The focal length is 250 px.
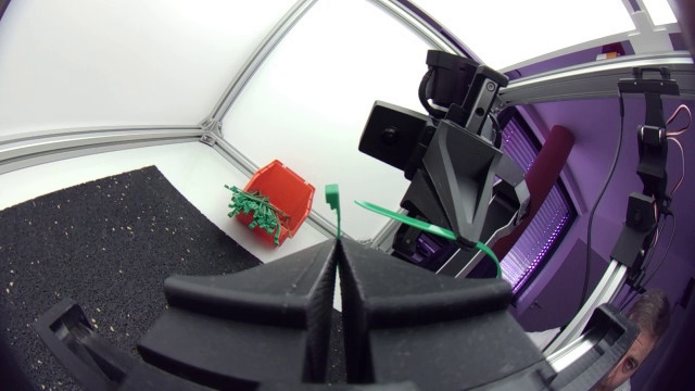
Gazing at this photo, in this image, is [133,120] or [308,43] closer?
[133,120]

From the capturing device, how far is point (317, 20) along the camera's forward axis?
717 millimetres

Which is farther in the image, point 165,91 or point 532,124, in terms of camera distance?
point 532,124

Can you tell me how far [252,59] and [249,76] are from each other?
2.38 inches

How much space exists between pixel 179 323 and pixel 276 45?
86.2 cm

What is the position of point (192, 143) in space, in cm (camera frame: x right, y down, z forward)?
(-44.9, -10.4, 66.8)

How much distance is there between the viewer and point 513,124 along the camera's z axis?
7.704ft

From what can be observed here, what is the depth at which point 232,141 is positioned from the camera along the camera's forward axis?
79.8 centimetres

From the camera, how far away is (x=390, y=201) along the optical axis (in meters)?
0.833

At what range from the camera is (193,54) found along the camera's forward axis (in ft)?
1.547

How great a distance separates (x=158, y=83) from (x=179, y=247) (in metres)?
0.377

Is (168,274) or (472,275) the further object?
(472,275)

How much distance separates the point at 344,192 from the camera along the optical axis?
32.60 inches

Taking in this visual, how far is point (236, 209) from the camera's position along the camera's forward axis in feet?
1.256

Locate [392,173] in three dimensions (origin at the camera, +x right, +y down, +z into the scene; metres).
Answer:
(0.186, -0.014, 0.814)

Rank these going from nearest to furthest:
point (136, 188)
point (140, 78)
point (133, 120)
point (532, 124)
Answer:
point (136, 188) < point (140, 78) < point (133, 120) < point (532, 124)

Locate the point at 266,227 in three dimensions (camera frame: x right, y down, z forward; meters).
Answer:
(-0.119, 0.084, 0.397)

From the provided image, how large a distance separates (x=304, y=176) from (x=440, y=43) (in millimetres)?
653

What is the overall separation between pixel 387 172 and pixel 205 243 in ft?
1.994

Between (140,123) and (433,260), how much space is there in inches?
47.02

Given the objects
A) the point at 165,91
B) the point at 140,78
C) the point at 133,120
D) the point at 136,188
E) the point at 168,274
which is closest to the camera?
the point at 168,274

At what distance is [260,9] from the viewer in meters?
0.557

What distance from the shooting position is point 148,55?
0.337 m
